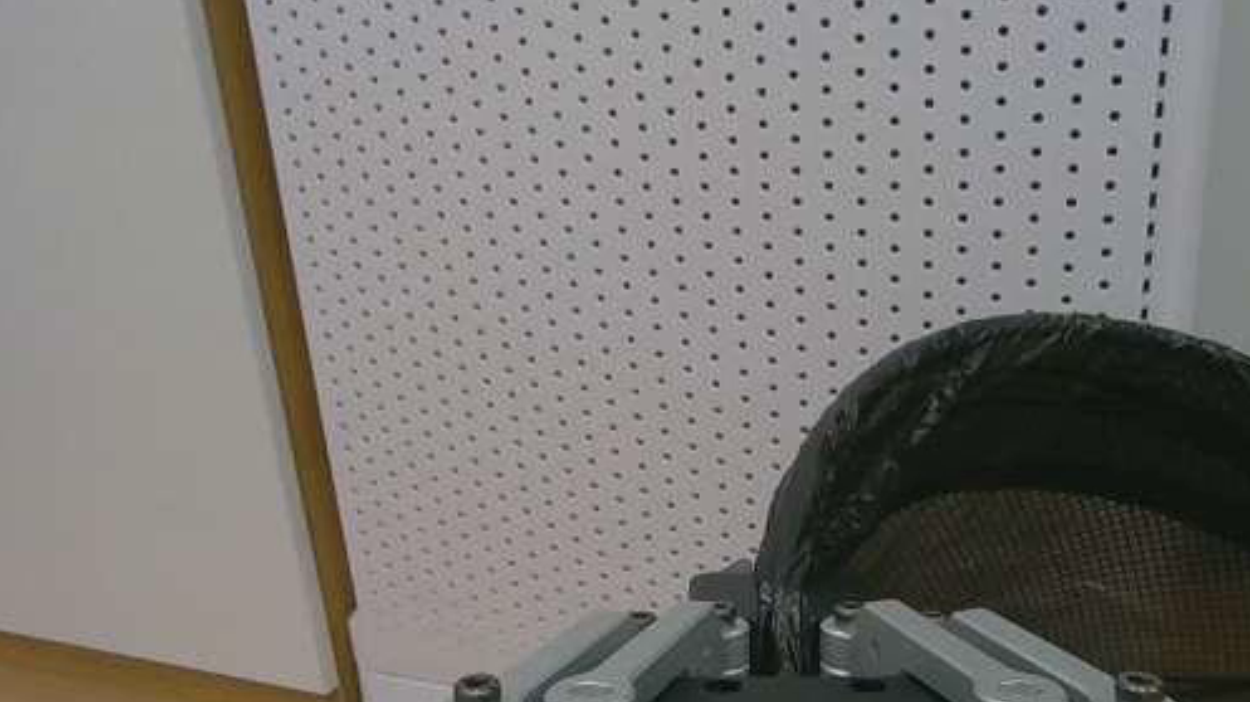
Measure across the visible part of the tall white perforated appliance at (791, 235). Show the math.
True size ≈ 59.8 cm
Opposite edges: (293, 235), (1195, 235)
Size in the image = 1195 − 293 = 902 px
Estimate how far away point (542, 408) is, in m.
0.700
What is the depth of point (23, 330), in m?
0.815
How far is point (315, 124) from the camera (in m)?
0.686
